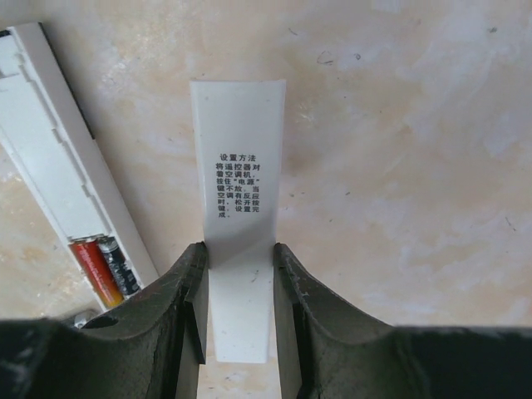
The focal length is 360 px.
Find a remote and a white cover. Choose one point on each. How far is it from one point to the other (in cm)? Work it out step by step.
Remote: at (39, 159), depth ≈ 15.0 cm
White cover: at (238, 167), depth ≈ 12.2 cm
Gap in the image plane ≈ 8.5 cm
Depth gap = 15.0 - 12.2 = 2.8 cm
Distance = sqrt(gap in the image plane^2 + depth gap^2) = sqrt(8.5^2 + 2.8^2) = 8.9 cm
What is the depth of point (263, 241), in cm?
14.2
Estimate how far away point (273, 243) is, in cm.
14.4
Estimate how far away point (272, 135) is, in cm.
11.5
